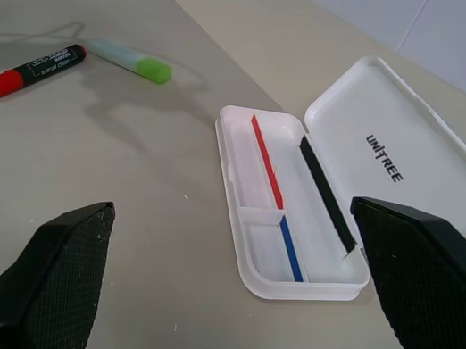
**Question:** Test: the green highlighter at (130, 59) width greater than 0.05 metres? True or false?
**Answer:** False

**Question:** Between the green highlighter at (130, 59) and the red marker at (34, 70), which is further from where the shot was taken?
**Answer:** The green highlighter

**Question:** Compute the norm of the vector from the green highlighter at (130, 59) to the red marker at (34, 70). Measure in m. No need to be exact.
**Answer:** 0.10 metres

